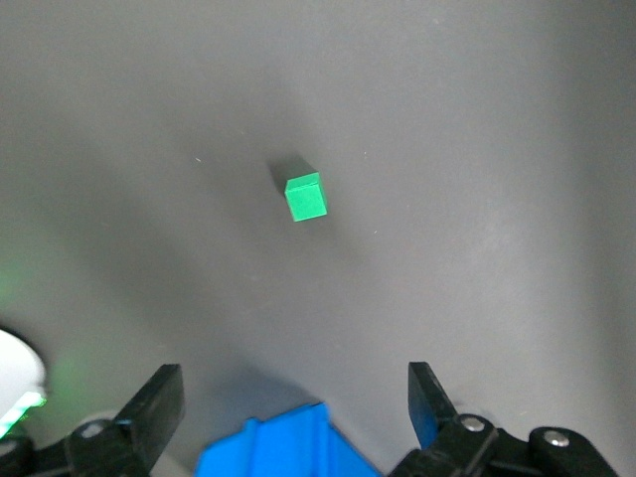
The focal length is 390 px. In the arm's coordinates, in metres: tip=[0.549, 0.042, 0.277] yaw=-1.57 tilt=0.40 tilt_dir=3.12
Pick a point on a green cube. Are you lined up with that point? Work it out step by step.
Green cube: at (305, 197)
Where the gripper would land: (311, 182)
Gap right in the picture ≈ -0.007 m
Gap up in the picture ≈ -0.015 m
Picture right, in the arm's axes = (cos(yaw), sin(yaw)) = (cos(-1.57), sin(-1.57)) = (0.001, -1.000)
Picture up, in the arm's axes = (-sin(yaw), cos(yaw)) = (1.000, 0.001)
Move = gap right * picture right + gap up * picture up = -0.007 * (0.001, -1.000) + (-0.015) * (1.000, 0.001) = (-0.015, 0.007) m
Target = tip + move = (0.549, 0.042) + (-0.015, 0.007) = (0.534, 0.049) m
Length of the move = sqrt((-0.015)^2 + 0.007^2) = 0.017 m
Lined up (within 0.02 m)? 0.017 < 0.02, so yes
